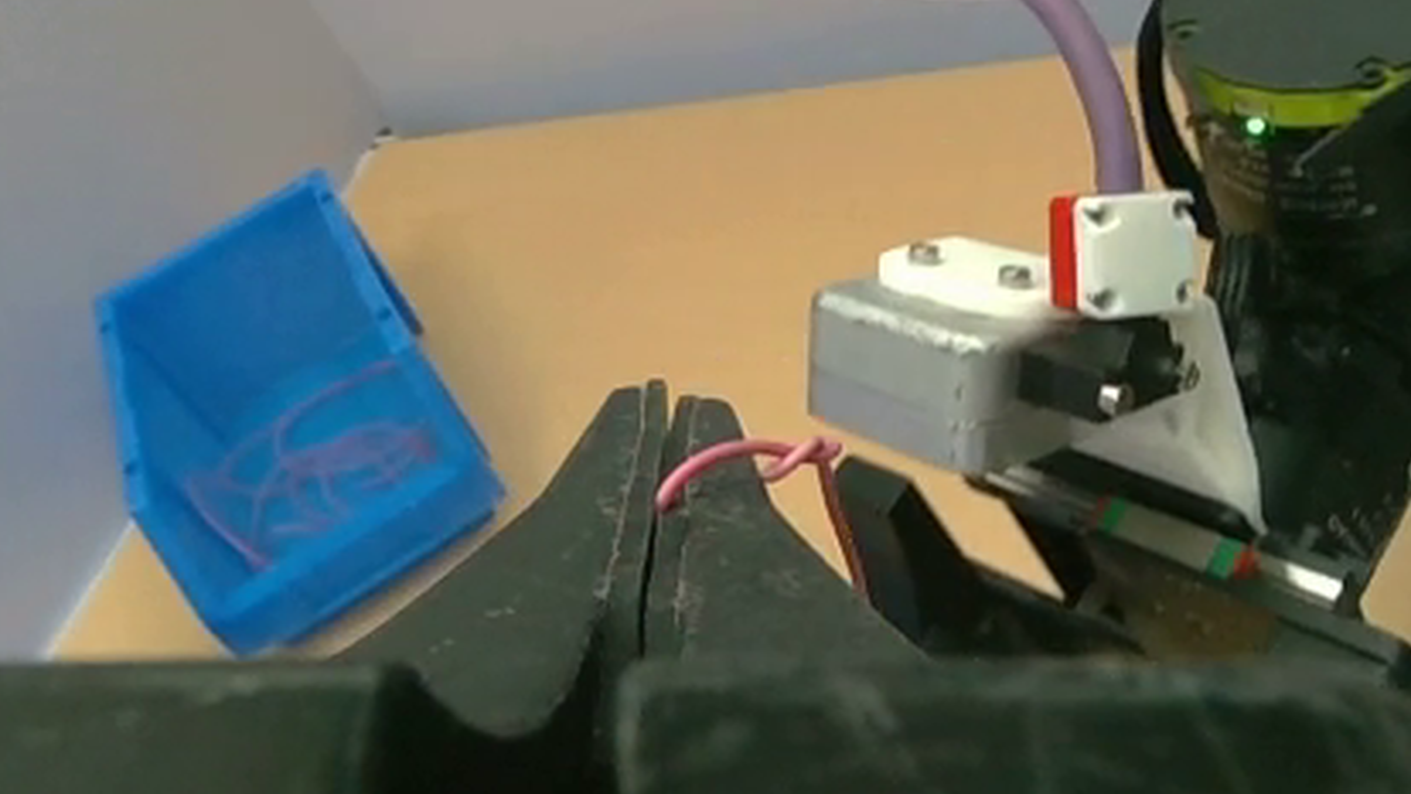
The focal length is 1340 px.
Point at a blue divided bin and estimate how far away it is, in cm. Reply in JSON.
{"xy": [301, 458], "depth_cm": 77.3}
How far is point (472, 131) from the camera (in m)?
1.026
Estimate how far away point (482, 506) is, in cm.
67.0
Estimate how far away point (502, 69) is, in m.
0.989
